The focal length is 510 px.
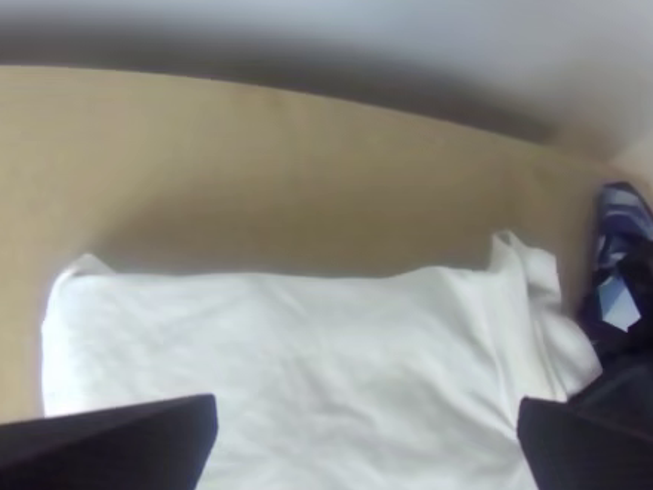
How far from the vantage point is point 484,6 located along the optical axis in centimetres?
53.5

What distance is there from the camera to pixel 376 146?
39.2cm

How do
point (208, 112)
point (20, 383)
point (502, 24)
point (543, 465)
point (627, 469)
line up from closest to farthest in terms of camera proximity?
point (627, 469)
point (543, 465)
point (20, 383)
point (208, 112)
point (502, 24)

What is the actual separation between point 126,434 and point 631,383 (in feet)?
0.902

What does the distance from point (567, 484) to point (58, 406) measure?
210 millimetres

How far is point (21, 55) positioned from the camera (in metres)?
0.451

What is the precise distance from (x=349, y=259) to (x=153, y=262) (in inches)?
4.91

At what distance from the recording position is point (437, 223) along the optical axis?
1.262 feet

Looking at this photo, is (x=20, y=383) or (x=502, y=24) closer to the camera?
(x=20, y=383)

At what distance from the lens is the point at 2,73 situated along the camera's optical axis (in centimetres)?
27.0

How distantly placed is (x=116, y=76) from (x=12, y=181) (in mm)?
104

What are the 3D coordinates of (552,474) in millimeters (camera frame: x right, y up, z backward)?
(44, -45, -86)

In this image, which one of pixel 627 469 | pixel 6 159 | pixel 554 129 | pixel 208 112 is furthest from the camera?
pixel 554 129

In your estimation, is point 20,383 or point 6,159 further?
point 6,159

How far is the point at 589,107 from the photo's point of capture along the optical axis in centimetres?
78.6

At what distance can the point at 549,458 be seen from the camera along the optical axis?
88 mm

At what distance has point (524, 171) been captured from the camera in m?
0.481

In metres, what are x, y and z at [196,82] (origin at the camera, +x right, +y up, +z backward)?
(-0.091, 0.114, -0.339)

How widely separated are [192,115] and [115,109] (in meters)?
0.052

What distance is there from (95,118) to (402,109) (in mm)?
506

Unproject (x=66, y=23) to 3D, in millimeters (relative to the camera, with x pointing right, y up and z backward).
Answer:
(-264, 225, -434)

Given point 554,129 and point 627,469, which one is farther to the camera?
point 554,129

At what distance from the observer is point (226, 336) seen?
0.774 feet
